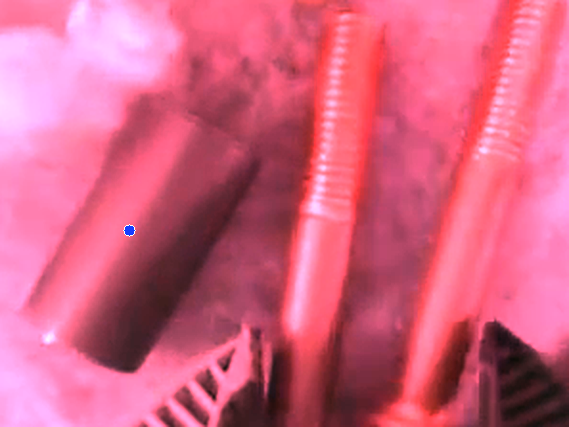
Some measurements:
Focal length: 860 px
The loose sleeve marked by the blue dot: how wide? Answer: 1.8 cm.
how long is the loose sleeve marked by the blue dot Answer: 3.4 cm.
